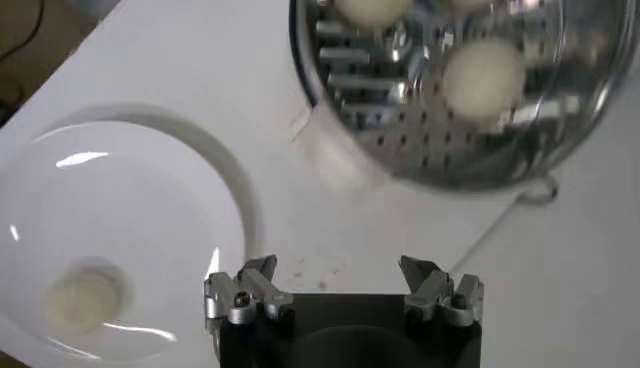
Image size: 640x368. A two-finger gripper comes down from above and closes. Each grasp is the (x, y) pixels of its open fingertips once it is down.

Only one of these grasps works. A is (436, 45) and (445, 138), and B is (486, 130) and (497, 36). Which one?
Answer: B

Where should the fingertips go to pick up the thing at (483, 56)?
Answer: [[478, 129], [492, 35]]

